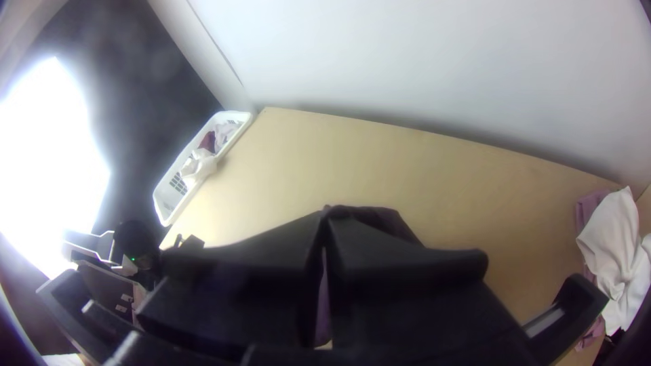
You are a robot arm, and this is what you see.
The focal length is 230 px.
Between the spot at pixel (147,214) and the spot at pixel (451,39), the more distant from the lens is the spot at pixel (147,214).
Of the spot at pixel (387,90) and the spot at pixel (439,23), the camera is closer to the spot at pixel (439,23).
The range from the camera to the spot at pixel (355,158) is 558 mm.
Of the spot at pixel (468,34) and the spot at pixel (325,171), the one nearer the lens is the spot at pixel (468,34).
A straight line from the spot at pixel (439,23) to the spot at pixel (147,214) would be 1940 mm long.
